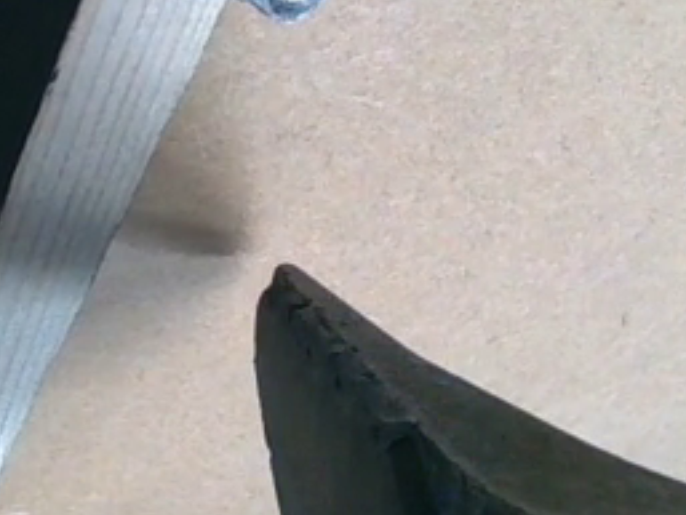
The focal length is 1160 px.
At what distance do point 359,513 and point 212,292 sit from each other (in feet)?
0.229

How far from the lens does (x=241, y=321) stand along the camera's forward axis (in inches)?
6.86

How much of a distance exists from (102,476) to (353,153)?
0.242ft

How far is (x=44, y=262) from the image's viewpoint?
13.2 cm

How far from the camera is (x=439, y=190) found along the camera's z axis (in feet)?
0.560

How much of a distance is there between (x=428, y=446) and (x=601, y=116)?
0.095 meters

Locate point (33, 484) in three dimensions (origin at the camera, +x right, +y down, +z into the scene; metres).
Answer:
(-0.050, 0.037, 0.185)

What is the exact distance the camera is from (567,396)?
237 millimetres

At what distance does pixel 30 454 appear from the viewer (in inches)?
7.01

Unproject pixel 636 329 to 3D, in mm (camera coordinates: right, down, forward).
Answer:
(51, 12, 228)

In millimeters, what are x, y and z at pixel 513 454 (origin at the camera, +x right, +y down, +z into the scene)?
(12, 14, 90)

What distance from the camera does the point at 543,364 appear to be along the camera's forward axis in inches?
8.77

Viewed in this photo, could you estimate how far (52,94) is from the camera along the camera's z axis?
0.377ft

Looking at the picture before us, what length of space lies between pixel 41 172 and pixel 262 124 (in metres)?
0.033

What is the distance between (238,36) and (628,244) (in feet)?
0.309

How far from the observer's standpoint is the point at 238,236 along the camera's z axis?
0.159 m

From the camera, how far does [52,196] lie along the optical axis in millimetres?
125

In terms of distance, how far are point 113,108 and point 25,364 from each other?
0.139 feet
